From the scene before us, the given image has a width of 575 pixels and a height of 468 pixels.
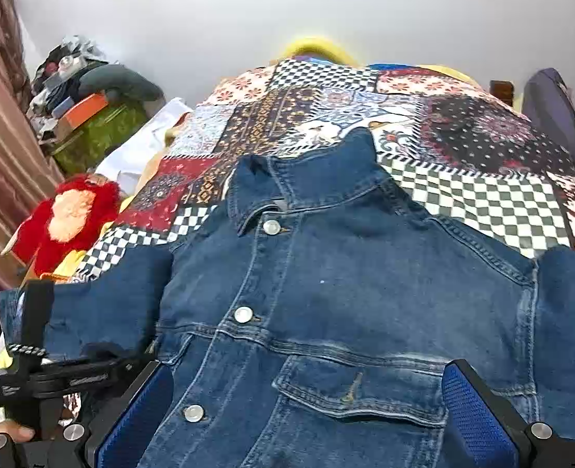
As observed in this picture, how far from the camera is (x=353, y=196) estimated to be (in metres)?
0.321

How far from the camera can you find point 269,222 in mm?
343

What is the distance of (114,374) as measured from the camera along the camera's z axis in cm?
24.8

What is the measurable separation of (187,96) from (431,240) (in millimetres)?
1718

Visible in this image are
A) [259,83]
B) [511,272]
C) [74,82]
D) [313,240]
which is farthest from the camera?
[74,82]

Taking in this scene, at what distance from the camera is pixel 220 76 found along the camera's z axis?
1514 millimetres

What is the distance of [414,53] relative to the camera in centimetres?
121.2

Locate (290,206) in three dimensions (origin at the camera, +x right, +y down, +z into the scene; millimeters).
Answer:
(4, -29, 345)

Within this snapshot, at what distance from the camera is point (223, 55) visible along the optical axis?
1.422m

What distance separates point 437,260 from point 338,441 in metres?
0.180

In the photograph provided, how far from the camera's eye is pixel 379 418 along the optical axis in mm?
182

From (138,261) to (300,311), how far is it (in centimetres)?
24.3

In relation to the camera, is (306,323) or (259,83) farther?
(259,83)

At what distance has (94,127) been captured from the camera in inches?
52.91

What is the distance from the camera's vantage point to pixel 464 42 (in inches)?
42.84

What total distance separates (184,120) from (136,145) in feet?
0.958

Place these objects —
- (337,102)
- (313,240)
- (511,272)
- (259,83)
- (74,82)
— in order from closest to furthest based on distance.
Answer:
(511,272) → (313,240) → (337,102) → (259,83) → (74,82)

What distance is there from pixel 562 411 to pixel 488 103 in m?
0.520

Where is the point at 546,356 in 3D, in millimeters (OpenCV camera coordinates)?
(185, 82, 159)

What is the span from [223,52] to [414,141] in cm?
138.2

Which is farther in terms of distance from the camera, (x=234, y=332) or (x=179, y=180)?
(x=179, y=180)

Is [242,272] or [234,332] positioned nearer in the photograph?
[234,332]

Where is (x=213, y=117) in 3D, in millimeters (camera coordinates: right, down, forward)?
(-168, -263, 672)
